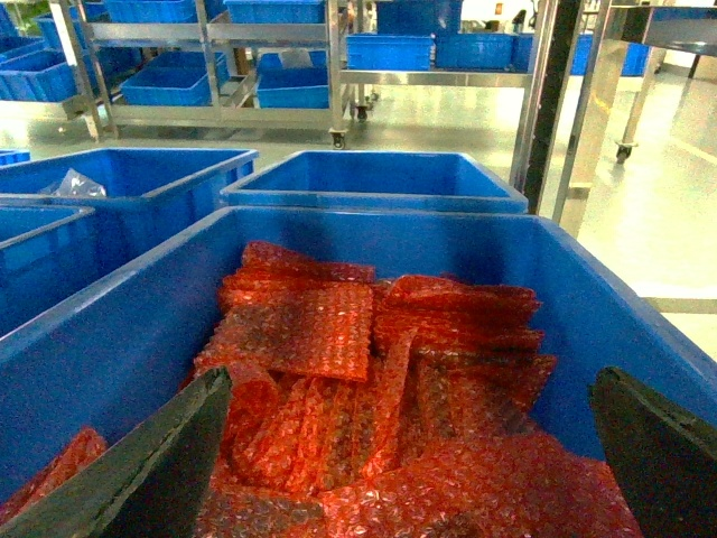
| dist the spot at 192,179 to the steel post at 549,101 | 543 mm |
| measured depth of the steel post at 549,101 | 675 mm |
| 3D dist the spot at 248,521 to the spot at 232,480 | 35 mm |
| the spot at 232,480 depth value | 241 mm |
